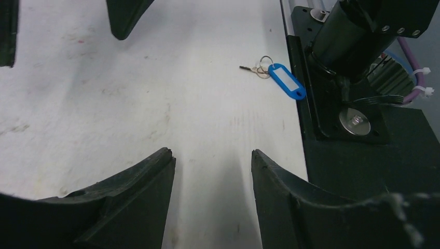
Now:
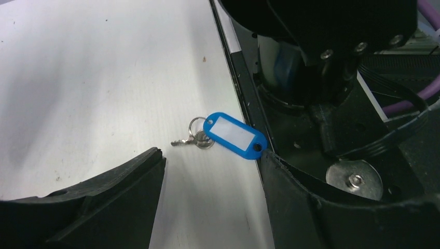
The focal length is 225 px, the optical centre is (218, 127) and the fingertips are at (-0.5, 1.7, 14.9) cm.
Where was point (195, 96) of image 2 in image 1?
[262, 48]
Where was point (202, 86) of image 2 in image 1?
[267, 44]
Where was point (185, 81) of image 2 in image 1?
[256, 37]
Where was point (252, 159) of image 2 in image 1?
[294, 99]
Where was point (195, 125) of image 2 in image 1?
[262, 62]
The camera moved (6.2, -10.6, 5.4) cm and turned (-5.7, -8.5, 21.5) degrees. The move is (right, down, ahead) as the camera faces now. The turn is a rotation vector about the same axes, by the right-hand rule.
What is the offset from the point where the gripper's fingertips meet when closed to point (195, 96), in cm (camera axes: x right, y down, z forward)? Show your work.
In image 1: (262, 48)
Lens distortion: small
With the camera's turn undone = (262, 48) rotated by (5.7, 8.5, -21.5) degrees = (260, 1)
Disparity in y = 1 - 96 = -95 px
Pixels from centre = 1 - 127 = -126 px
Depth = (focal length · move down - pixels from centre · move ahead) / disparity = (225 · (-10.6) - (-126) · 5.4) / (-95) = (-2385 - (-680.4)) / (-95) = -1704.6 / (-95) = 17.9 cm
Right of the camera = (x - centre x) · depth / focal length = (195 - 218) · 17.9 / 225 = -1.8 cm
Down from the camera = (y - centre y) · depth / focal length = (96 - 127) · 17.9 / 225 = -2.5 cm
From the fingertips = (right, down, depth) - fingertips = (-1.8, -2.5, 17.9) - (-0.5, 1.7, 14.9) = (-1.3, -4.2, 3.0) cm
Between the fingers? no
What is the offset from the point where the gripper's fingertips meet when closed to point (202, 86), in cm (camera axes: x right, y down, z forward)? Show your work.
In image 1: (267, 44)
Lens distortion: small
With the camera's turn undone = (267, 44) rotated by (5.7, 8.5, -21.5) degrees = (264, -5)
Disparity in y = -5 - 86 = -91 px
Pixels from centre = -5 - 127 = -132 px
Depth = (focal length · move down - pixels from centre · move ahead) / disparity = (225 · (-10.6) - (-132) · 5.4) / (-91) = (-2385 - (-712.8)) / (-91) = -1672.2 / (-91) = 18.4 cm
Right of the camera = (x - centre x) · depth / focal length = (202 - 218) · 18.4 / 225 = -1.3 cm
Down from the camera = (y - centre y) · depth / focal length = (86 - 127) · 18.4 / 225 = -3.4 cm
From the fingertips = (right, down, depth) - fingertips = (-1.3, -3.4, 18.4) - (-0.5, 1.7, 14.9) = (-0.8, -5.1, 3.5) cm
Between the fingers? no
